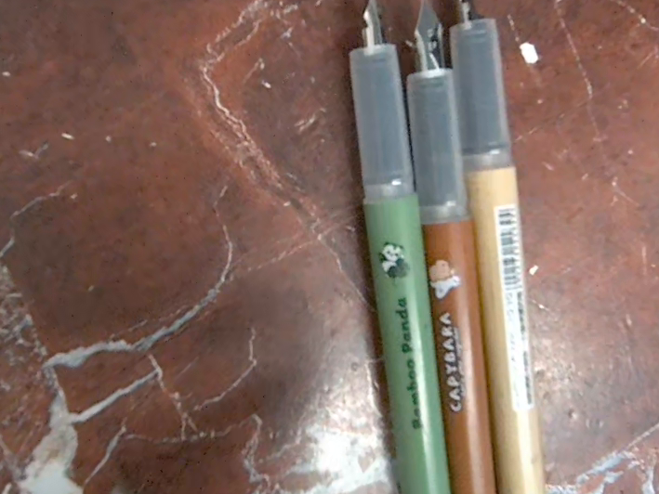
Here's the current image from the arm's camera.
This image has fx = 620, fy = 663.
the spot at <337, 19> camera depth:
137 mm
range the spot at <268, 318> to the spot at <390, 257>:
30 mm
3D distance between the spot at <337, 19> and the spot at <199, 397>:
83 mm
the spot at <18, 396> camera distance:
125 mm
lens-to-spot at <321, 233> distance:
140 mm
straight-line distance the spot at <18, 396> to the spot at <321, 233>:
69 mm
